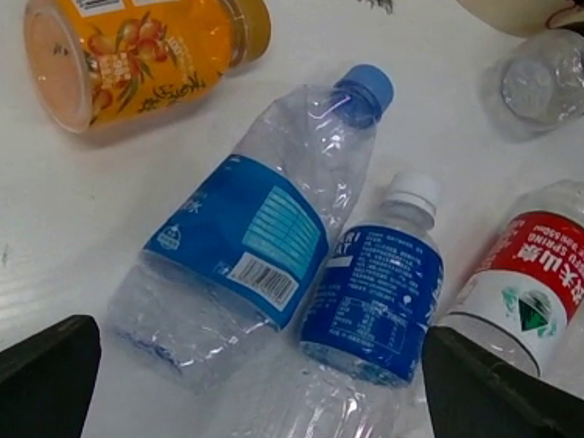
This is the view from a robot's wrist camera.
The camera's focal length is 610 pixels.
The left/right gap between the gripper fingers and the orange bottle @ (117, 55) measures six centimetres left.
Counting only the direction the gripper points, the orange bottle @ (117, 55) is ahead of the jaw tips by fifteen centimetres.
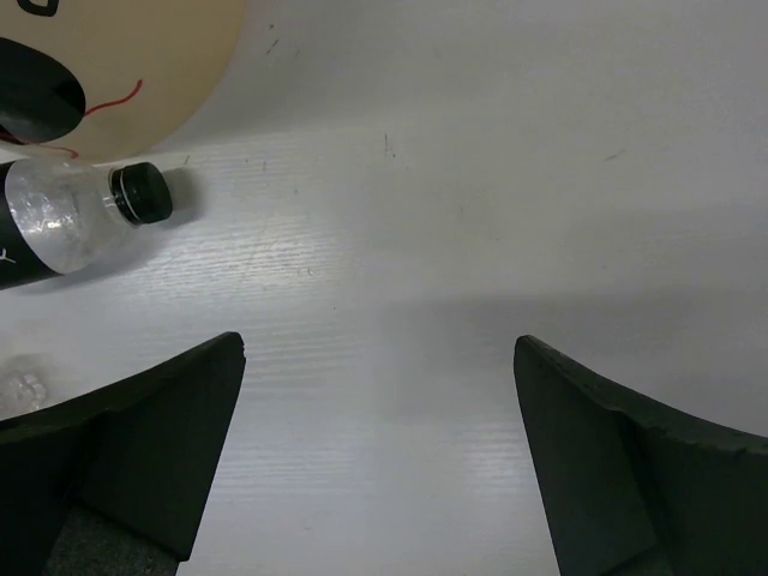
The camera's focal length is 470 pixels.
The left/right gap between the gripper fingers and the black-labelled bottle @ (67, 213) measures sixteen centimetres left.
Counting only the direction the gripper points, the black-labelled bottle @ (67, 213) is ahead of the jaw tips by nine centimetres.
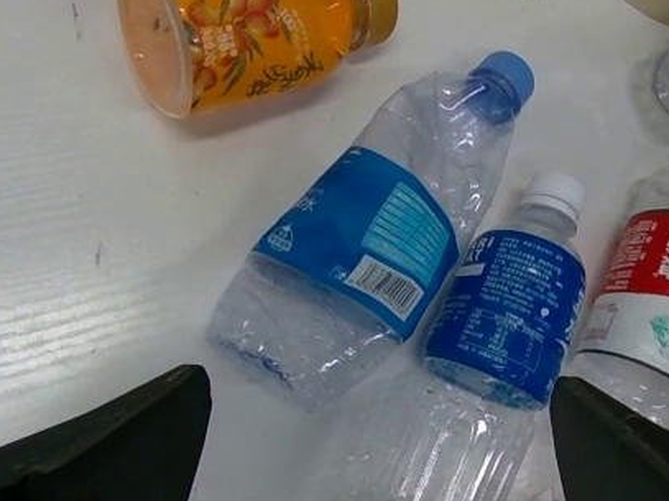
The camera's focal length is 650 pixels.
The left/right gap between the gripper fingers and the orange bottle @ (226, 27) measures six centimetres left.
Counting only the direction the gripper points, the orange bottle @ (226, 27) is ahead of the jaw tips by fifteen centimetres.
